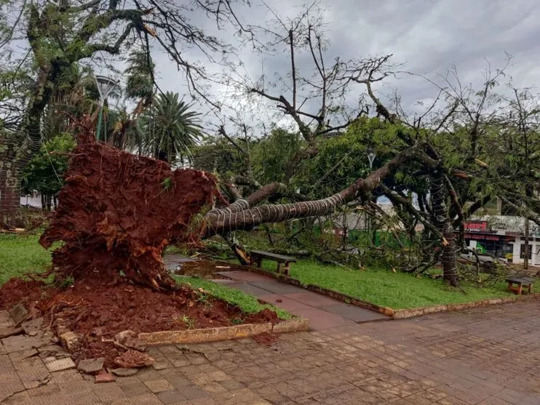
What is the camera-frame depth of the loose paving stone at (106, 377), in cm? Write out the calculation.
Edge pixels: (94, 378), (115, 376)
Real size across the view ≈ 17.4 cm
Size in the image = sqrt((115 - 94)^2 + (378 - 376)^2) = 21 px
Focal length ≈ 410 px
Depth = focal length * real size / size in the image = 410 * 17.4 / 21 = 339.7 cm
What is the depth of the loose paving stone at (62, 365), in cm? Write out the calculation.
Edge pixels: (46, 367), (74, 362)
Real size across the view ≈ 25.3 cm
Size in the image = sqrt((74 - 46)^2 + (367 - 362)^2) = 28 px
Depth = focal length * real size / size in the image = 410 * 25.3 / 28 = 370.5 cm
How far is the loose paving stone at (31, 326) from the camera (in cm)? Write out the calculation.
Edge pixels: (22, 327), (43, 320)
Real size across the view ≈ 24.3 cm
Size in the image = sqrt((43 - 22)^2 + (327 - 320)^2) = 22 px
Depth = focal length * real size / size in the image = 410 * 24.3 / 22 = 452.9 cm
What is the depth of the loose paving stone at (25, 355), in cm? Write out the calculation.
Edge pixels: (10, 358), (37, 351)
Real size across the view ≈ 26.6 cm
Size in the image = sqrt((37 - 10)^2 + (358 - 351)^2) = 28 px
Depth = focal length * real size / size in the image = 410 * 26.6 / 28 = 389.5 cm
